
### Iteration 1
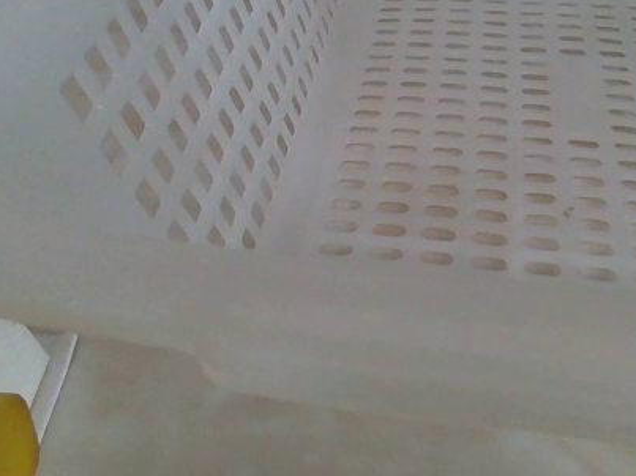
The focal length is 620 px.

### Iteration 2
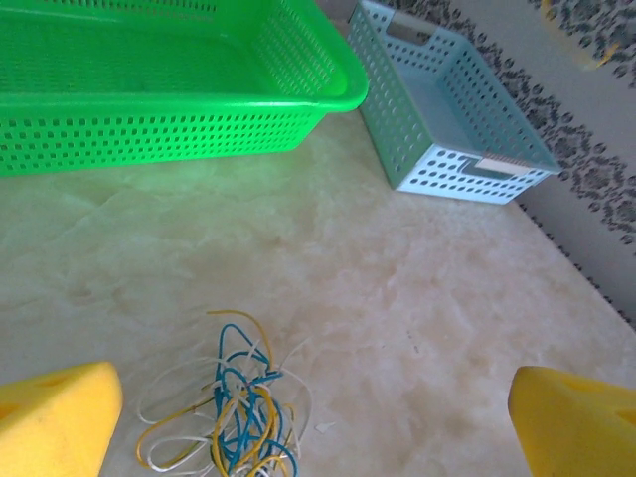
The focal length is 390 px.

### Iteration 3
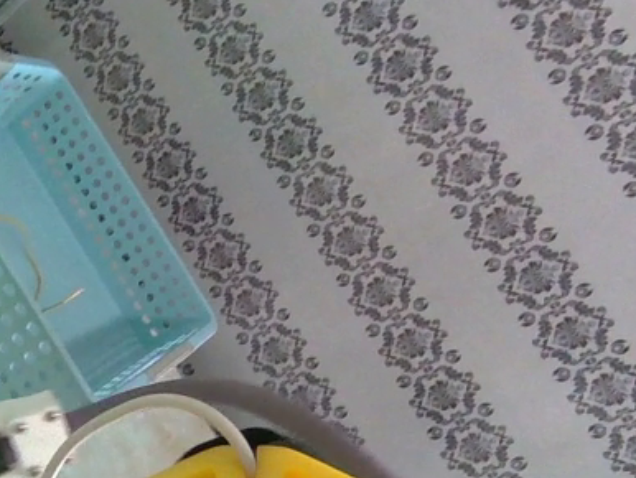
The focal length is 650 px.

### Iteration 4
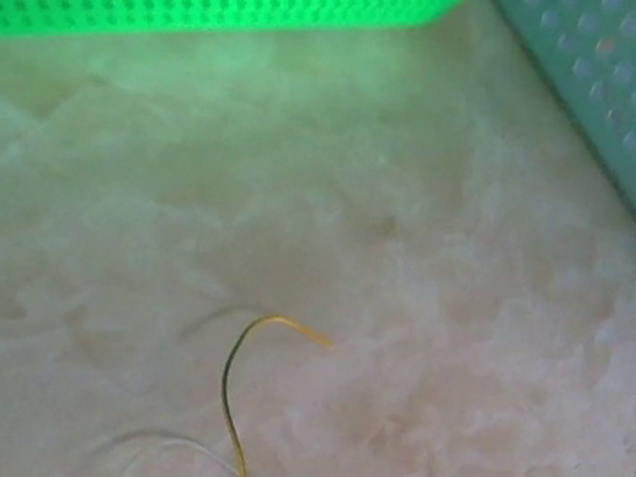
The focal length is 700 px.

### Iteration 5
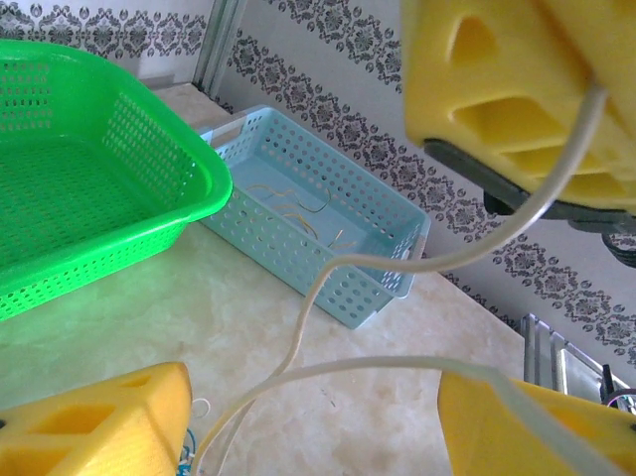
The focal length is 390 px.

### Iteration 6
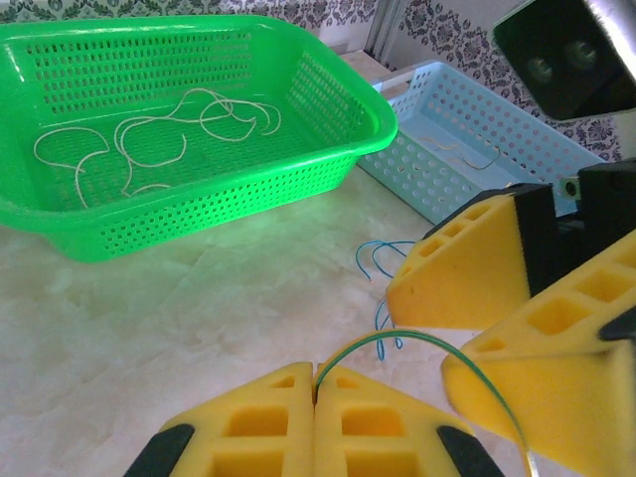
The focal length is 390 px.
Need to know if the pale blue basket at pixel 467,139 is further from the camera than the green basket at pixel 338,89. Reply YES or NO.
YES
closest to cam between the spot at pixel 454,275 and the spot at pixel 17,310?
the spot at pixel 454,275
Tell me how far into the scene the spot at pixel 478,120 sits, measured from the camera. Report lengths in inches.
approx. 22.1 in
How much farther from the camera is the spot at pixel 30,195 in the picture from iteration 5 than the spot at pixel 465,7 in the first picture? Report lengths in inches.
3.6 in
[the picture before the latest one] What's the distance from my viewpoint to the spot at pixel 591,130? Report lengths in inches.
approx. 1.6 in
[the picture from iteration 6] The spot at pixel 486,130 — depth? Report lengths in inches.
approx. 22.0 in
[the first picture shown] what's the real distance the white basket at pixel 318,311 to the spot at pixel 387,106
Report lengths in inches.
approx. 7.3 in
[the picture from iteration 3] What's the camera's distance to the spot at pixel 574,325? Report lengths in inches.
approx. 24.5 in
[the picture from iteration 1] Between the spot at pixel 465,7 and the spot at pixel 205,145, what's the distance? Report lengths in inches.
approx. 6.7 in
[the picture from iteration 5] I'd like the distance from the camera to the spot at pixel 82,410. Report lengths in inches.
approx. 2.9 in
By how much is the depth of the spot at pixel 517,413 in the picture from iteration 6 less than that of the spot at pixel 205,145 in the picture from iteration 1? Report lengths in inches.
3.7 in
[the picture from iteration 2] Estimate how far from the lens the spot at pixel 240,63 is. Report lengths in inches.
approx. 18.1 in
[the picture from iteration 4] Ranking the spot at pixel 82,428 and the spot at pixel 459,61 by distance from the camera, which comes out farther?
the spot at pixel 459,61
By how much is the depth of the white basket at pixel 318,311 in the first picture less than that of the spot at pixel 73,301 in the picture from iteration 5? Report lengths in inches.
10.4 in
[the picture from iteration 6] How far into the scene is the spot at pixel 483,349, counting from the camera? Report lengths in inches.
approx. 3.6 in
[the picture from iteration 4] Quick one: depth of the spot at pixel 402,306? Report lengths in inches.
approx. 11.2 in
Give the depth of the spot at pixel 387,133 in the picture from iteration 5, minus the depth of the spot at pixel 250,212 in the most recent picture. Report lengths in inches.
10.3 in
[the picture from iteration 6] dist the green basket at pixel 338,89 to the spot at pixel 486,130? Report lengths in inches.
approx. 9.6 in
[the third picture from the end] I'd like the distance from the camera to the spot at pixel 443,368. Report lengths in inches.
approx. 11.0 in
